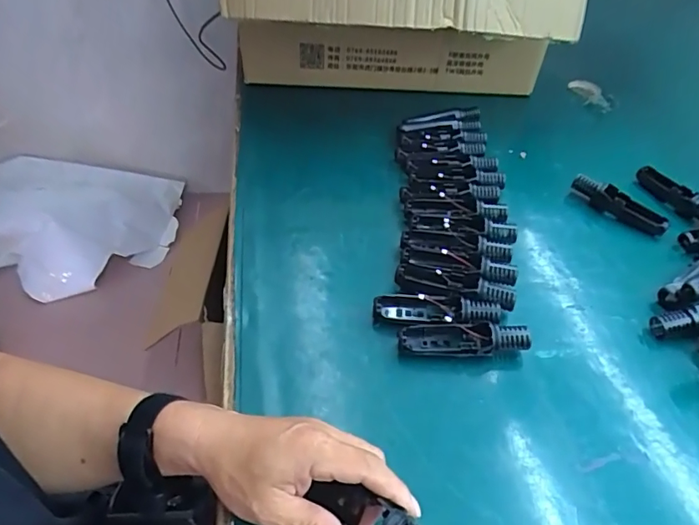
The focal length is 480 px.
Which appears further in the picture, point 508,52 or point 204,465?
point 508,52

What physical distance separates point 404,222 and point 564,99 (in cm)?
57.1

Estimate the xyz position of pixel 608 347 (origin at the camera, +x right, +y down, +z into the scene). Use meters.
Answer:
(0.254, 0.083, 0.471)

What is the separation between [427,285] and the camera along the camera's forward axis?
19.32 inches

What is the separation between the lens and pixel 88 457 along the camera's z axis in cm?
35.6

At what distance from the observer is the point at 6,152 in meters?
1.590

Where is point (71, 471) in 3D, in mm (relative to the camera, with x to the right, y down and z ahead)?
(-208, 156, 359)

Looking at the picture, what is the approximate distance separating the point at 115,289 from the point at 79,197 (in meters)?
0.333

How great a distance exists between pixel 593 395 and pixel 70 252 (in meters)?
1.513

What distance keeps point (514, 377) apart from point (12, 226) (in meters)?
1.545

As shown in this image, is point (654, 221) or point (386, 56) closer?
point (654, 221)

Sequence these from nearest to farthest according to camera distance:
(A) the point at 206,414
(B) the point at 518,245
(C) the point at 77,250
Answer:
(A) the point at 206,414
(B) the point at 518,245
(C) the point at 77,250

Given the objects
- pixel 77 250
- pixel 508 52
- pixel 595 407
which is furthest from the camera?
pixel 77 250

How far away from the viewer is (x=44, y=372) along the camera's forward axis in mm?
384

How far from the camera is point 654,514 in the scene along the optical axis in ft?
1.202

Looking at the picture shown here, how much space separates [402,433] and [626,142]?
1.016 meters

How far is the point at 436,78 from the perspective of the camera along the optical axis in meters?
0.814

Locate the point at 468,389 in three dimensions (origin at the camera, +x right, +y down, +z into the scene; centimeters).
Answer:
(10.9, 11.5, 43.8)

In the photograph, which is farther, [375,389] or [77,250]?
[77,250]

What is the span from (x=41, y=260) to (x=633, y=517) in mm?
1600

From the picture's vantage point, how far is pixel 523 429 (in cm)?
40.9

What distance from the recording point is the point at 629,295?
0.524 metres

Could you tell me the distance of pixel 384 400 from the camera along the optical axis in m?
0.424
